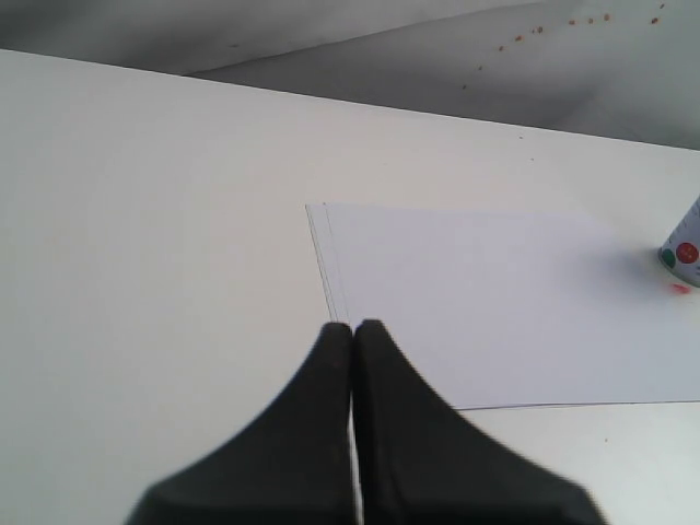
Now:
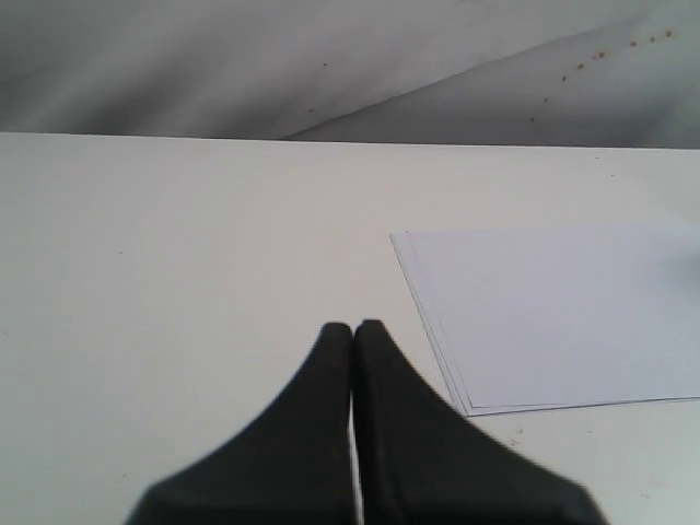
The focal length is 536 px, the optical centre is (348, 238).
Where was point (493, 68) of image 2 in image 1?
[433, 28]
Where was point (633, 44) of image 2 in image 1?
[572, 23]
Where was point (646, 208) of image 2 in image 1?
[559, 198]
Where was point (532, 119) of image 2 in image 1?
[464, 86]
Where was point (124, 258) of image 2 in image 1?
out of view
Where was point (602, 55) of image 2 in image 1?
[540, 29]
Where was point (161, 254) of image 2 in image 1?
[40, 206]
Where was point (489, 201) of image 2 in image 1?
[411, 176]
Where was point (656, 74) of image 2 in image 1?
[588, 57]
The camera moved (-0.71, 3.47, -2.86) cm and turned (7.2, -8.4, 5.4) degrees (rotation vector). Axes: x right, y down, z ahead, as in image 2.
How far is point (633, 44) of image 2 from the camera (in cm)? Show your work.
In image 1: (572, 23)
Lens distortion: small
Without the rotation = (572, 23) rotated by (-7.2, 8.4, -5.4) degrees = (639, 62)
Parallax in y = 62 - 44 = 18 px
Pixels from centre = 62 - 238 = -176 px
Depth = (focal length · move down - pixels from centre · move ahead) / parallax = (536 · 3.47 - (-176) · (-2.86)) / 18 = (1859.92 - 503.36) / 18 = 1356.56 / 18 = 75.4 cm
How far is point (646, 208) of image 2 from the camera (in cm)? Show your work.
In image 1: (559, 198)
Lens distortion: small
Without the rotation = (559, 198) rotated by (-7.2, 8.4, -5.4) degrees = (653, 240)
Parallax in y = 240 - 208 = 32 px
Pixels from centre = 240 - 238 = 2 px
Depth = (focal length · move down - pixels from centre · move ahead) / parallax = (536 · 3.47 - 2 · (-2.86)) / 32 = (1859.92 - (-5.72)) / 32 = 1865.64 / 32 = 58.3 cm
